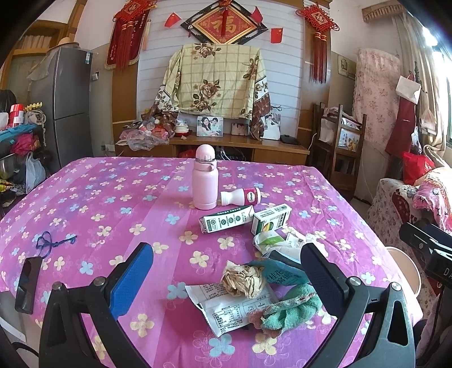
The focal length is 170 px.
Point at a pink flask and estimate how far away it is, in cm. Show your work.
Pixel: (204, 185)
Edges: (204, 209), (206, 144)
Span in pixels = sqrt((206 - 204)^2 + (209 - 144)^2) = 65 px
Actual span ≈ 16.9 cm
Depth = focal length * actual span / span in pixels = 170 * 16.9 / 65 = 44.2 cm
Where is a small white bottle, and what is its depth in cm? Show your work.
Pixel: (240, 197)
Edges: (221, 198), (260, 195)
Span in pixels = sqrt((260 - 221)^2 + (198 - 195)^2) = 39 px
Actual span ≈ 10.9 cm
Depth = focal length * actual span / span in pixels = 170 * 10.9 / 39 = 47.5 cm
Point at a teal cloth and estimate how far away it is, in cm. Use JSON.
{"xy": [286, 314], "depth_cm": 18.6}
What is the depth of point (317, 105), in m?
1.508
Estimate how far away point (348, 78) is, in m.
1.332
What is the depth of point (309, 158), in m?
1.729
